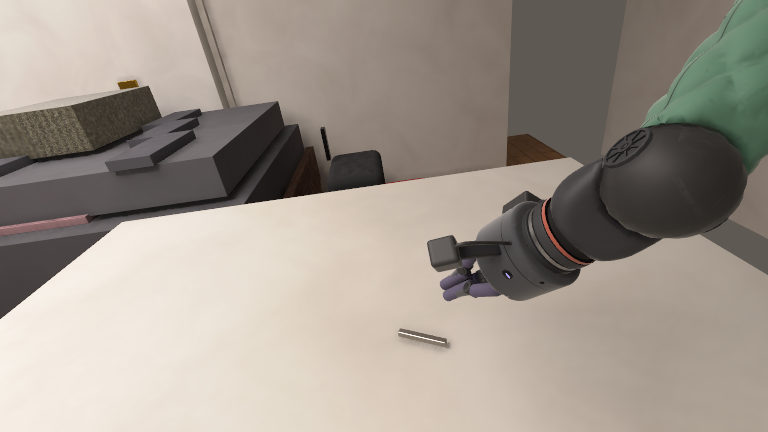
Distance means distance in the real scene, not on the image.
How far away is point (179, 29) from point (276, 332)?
2.242 metres

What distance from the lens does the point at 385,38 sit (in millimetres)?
2276

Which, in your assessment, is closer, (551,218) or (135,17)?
(551,218)

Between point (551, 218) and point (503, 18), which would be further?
point (503, 18)

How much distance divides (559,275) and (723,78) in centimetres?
16.9

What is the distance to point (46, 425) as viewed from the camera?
1.585 feet

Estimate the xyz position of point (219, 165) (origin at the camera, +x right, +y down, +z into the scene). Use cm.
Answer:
(-60.8, -18.7, 129.2)

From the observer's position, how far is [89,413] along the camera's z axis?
49.1cm

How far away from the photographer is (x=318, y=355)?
1.733 ft

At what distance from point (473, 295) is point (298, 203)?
75.4 centimetres

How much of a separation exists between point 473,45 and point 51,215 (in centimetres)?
239.1

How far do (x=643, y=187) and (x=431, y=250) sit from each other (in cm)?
14.9

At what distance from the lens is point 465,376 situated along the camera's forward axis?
0.466m

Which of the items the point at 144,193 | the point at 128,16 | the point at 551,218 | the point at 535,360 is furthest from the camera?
the point at 128,16

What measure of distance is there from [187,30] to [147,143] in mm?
1096

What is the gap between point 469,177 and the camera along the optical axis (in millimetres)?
1036

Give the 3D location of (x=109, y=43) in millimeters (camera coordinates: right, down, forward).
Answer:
(-1644, -1033, 2093)

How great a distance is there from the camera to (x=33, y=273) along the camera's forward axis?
1.301 m

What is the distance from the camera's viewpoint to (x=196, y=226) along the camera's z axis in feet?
3.229

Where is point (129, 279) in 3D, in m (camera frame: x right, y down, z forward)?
(-0.572, 0.143, 0.786)

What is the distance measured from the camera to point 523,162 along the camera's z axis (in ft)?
9.826

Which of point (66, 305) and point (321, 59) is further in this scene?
point (321, 59)

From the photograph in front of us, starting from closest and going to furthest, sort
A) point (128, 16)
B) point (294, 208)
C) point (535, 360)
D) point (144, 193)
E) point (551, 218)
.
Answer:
point (551, 218), point (535, 360), point (294, 208), point (144, 193), point (128, 16)
